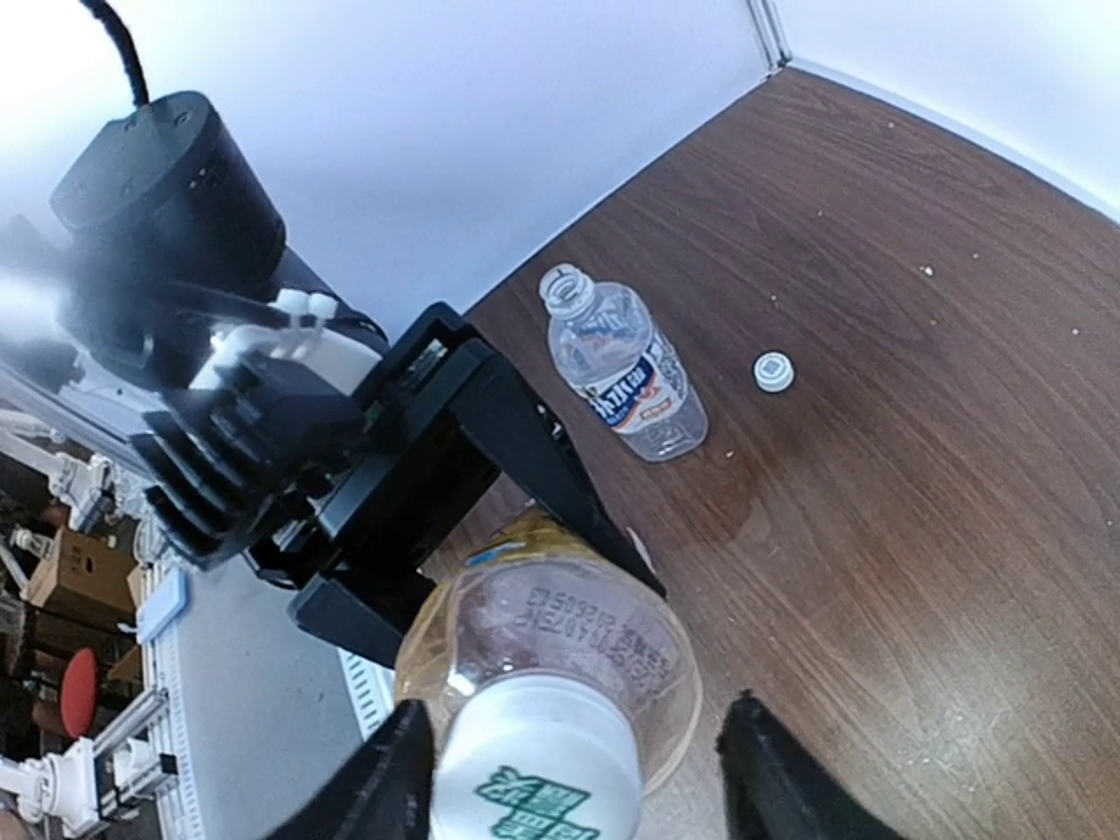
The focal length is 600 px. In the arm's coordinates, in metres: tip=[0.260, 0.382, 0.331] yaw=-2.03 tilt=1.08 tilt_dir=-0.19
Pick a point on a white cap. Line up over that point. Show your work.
White cap: at (538, 756)
Spot straight below the gripper: (578, 734)
Gap right in the picture ≈ 0.007 m (as if seen from straight overhead; perspective puts the point's pixel left of the landing spot)
Gap up in the picture ≈ -0.005 m
Picture right, in the arm's axes = (cos(yaw), sin(yaw)) = (cos(-2.03), sin(-2.03)) = (-0.443, -0.896)
Picture up, in the arm's axes = (-sin(yaw), cos(yaw)) = (0.896, -0.443)
Move = gap right * picture right + gap up * picture up = 0.007 * (-0.443, -0.896) + (-0.005) * (0.896, -0.443) = (-0.008, -0.004) m
New position = tip + move = (0.260, 0.382) + (-0.008, -0.004) = (0.252, 0.378) m
Distance to move = sqrt((-0.008)^2 + (-0.004)^2) = 0.009 m
Lined up to begin with (within 0.02 m)? 0.009 < 0.02, so yes
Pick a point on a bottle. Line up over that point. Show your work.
Bottle: at (613, 354)
Spot straight below the gripper: (578, 734)
Gap right in the picture ≈ -0.054 m (as if seen from straight overhead; perspective puts the point's pixel right of the landing spot)
Gap up in the picture ≈ 0.228 m
Picture right, in the arm's axes = (cos(yaw), sin(yaw)) = (cos(-2.03), sin(-2.03)) = (-0.443, -0.896)
Picture up, in the arm's axes = (-sin(yaw), cos(yaw)) = (0.896, -0.443)
Move = gap right * picture right + gap up * picture up = -0.054 * (-0.443, -0.896) + 0.228 * (0.896, -0.443) = (0.228, -0.053) m
New position = tip + move = (0.260, 0.382) + (0.228, -0.053) = (0.488, 0.329) m
Distance to move = sqrt(0.228^2 + (-0.053)^2) = 0.234 m
Lined up to begin with (within 0.02 m)? 0.234 >= 0.02, so no
